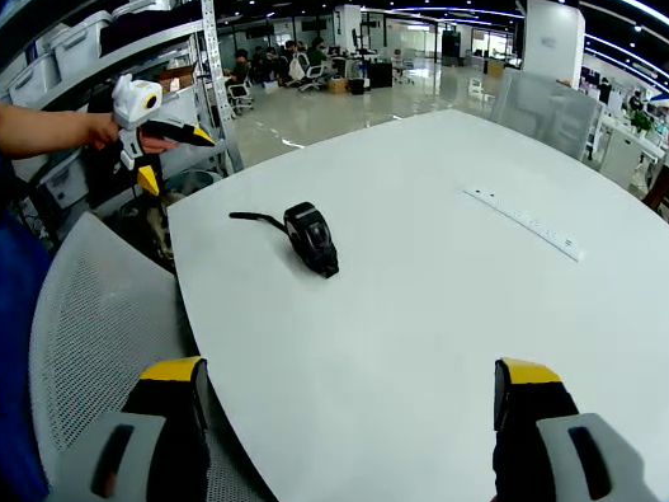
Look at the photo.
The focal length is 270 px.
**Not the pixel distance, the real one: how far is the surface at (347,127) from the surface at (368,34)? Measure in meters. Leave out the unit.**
3.845

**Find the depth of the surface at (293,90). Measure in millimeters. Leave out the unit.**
4859

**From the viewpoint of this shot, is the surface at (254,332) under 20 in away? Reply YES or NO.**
YES

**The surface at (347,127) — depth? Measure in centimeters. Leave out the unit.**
304.1

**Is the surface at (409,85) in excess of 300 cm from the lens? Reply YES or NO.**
YES

